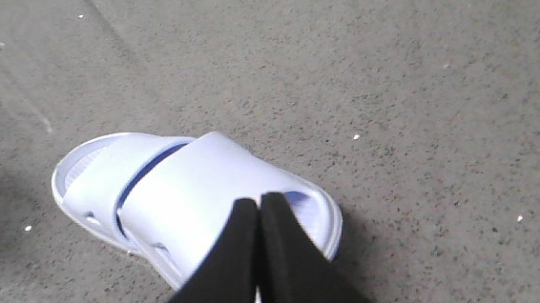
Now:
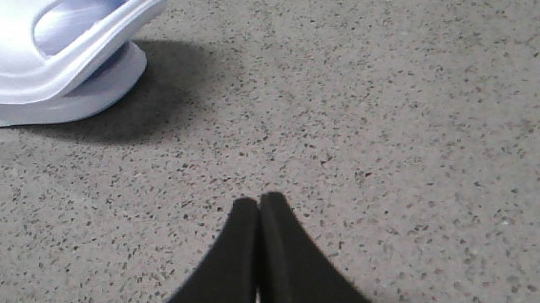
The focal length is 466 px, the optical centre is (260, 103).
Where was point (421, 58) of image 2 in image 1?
out of view
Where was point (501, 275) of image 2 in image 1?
out of view
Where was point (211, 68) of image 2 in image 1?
[374, 264]
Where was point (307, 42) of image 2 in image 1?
[488, 266]
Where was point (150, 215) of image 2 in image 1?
out of view
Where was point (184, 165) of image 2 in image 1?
out of view
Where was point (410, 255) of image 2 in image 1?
out of view
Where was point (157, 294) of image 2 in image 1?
out of view
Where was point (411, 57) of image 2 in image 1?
out of view
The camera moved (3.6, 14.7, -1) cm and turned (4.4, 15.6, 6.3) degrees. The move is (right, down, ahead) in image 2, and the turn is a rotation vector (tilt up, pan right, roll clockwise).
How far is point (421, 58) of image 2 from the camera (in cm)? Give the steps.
Match in image 1: out of view, so can't triangulate
Estimated depth ≈ 26.6 cm
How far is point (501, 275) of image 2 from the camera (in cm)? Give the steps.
Match in image 1: out of view, so can't triangulate
Estimated depth ≈ 17.1 cm
